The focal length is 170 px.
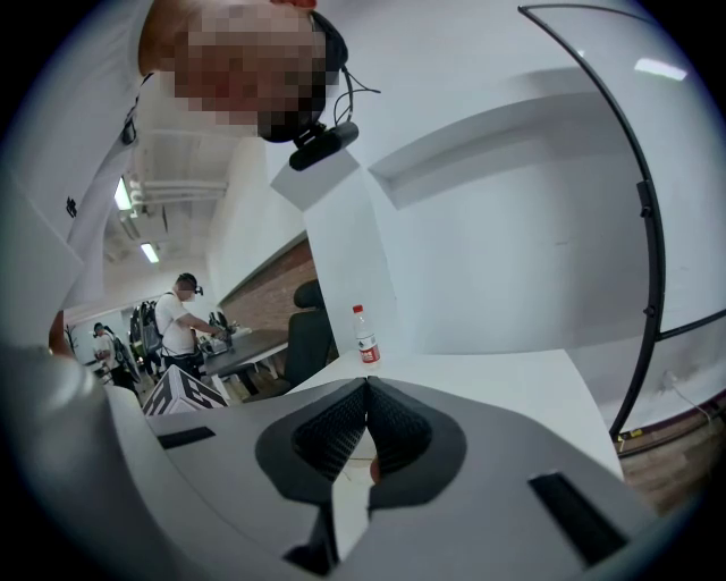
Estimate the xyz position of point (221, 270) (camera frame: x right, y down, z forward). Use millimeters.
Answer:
(-2345, -313, 2310)

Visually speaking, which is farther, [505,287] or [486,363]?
[505,287]

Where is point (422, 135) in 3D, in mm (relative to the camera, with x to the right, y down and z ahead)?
(174, -472, 405)

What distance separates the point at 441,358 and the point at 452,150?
26.31 inches

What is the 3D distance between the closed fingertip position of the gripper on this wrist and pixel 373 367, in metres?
0.437

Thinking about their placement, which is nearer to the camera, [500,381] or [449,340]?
[500,381]

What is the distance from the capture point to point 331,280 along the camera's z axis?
25.65 inches

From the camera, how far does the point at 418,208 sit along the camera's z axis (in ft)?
1.817

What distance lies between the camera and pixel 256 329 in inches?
80.02

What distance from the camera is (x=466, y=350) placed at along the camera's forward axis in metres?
0.553

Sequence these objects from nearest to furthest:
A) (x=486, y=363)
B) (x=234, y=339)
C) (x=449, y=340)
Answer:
1. (x=486, y=363)
2. (x=449, y=340)
3. (x=234, y=339)

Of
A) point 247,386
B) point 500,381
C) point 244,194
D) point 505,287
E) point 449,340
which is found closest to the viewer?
point 500,381

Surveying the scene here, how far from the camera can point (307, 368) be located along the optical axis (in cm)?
83.9

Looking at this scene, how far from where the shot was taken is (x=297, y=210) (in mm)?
902

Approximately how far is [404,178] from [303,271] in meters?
0.883

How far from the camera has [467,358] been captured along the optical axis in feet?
1.407

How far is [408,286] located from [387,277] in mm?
112

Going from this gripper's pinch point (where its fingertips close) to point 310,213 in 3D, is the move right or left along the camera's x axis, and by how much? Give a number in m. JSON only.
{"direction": "left", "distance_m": 0.218}

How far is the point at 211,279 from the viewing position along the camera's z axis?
3167 millimetres

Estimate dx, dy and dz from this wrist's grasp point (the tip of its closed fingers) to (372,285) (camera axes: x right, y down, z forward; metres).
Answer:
(0.030, -0.067, 0.436)

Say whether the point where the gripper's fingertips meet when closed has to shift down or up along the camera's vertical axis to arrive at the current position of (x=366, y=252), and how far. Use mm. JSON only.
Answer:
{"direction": "up", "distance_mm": 170}

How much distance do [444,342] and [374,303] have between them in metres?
0.312

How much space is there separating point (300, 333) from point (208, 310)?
419.9cm

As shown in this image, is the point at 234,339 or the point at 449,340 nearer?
the point at 449,340

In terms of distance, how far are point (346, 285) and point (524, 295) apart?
591 millimetres

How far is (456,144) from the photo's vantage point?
42.3 centimetres

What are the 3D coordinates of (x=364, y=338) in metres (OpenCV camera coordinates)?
(-0.002, 0.144, 0.492)
